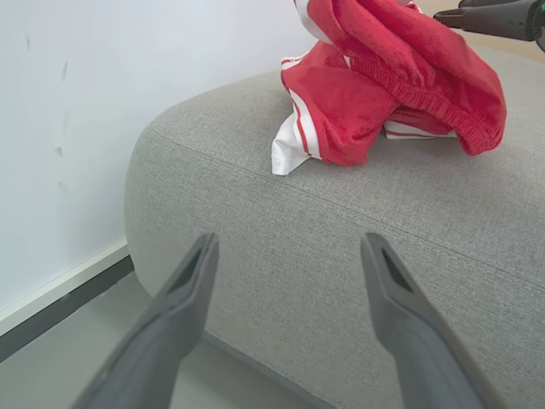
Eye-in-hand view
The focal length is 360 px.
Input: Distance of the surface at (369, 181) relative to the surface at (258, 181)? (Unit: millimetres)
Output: 99 mm
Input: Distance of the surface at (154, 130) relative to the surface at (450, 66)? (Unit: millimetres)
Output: 290 mm
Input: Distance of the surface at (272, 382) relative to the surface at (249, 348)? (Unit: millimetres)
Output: 134 mm
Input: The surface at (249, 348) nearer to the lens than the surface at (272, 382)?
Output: yep
